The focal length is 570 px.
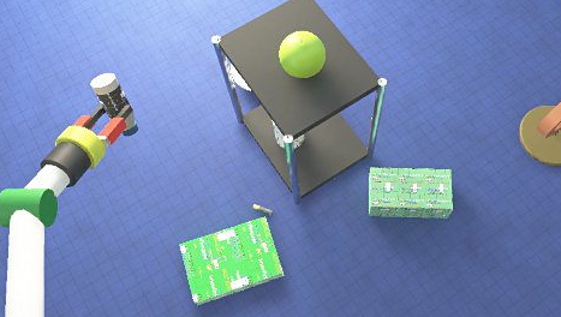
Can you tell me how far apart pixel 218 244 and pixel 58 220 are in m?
0.364

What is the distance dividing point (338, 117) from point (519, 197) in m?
0.446

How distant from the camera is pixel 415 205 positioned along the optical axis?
1161mm

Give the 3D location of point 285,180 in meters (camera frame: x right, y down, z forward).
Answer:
(0.012, 0.049, 1.257)

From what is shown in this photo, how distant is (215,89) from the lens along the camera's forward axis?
1.383 m

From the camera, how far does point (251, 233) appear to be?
1.201 meters

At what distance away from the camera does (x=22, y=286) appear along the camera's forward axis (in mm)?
769

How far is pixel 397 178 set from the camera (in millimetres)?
1188

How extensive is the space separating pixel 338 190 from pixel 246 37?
1.339 ft

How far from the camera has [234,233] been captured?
120.4cm

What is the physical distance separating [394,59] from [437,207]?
415 millimetres

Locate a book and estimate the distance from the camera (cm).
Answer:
(231,261), 118.1 cm

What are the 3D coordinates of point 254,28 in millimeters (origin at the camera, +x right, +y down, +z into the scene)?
(-47, -240, 1051)

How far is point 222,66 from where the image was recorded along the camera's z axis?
3.661ft

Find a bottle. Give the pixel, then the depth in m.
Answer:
[113,100], 0.998 m

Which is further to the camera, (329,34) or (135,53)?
(135,53)

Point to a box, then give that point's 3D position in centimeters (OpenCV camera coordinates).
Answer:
(410,192), at (27.4, 7.2, 117.3)

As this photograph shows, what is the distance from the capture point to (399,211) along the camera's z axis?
1.188m
